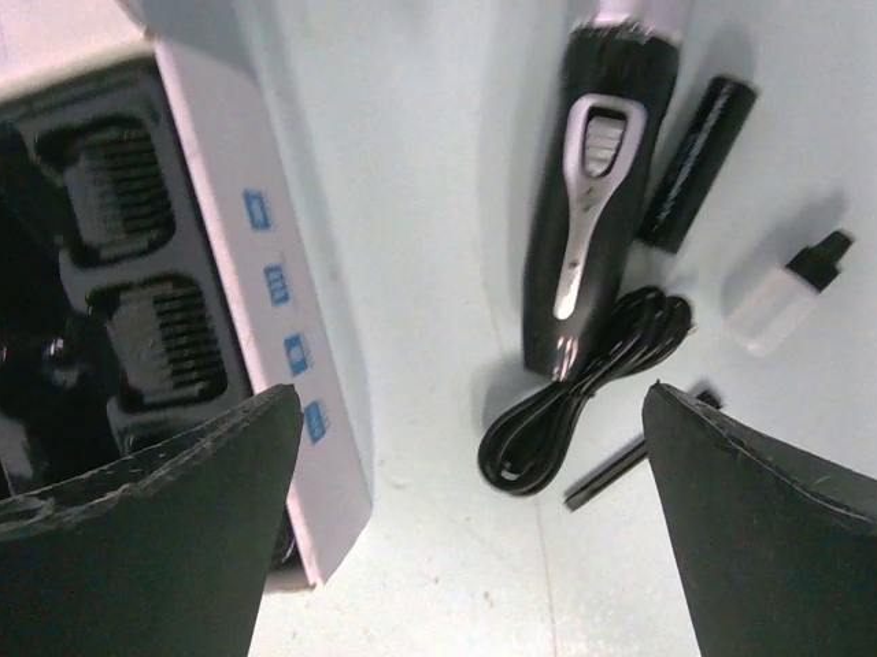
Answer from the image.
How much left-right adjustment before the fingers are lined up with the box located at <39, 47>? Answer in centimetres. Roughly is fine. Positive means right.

-15

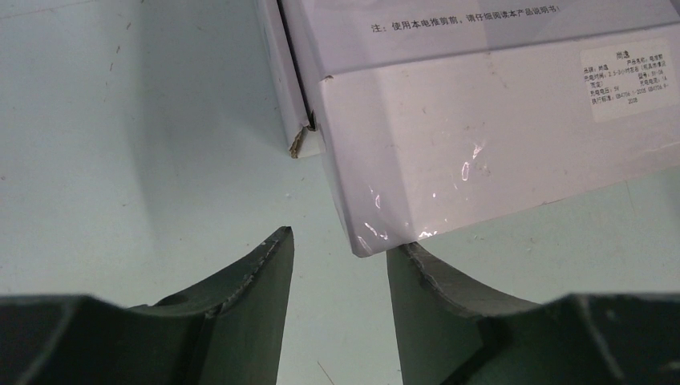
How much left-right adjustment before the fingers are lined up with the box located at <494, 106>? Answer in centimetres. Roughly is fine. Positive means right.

6

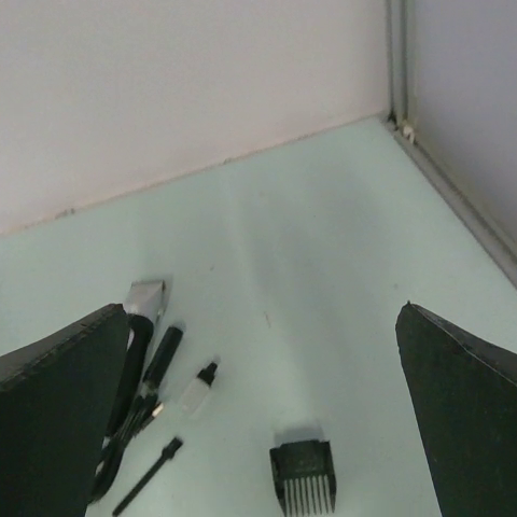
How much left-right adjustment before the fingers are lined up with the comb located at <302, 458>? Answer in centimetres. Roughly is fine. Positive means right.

3

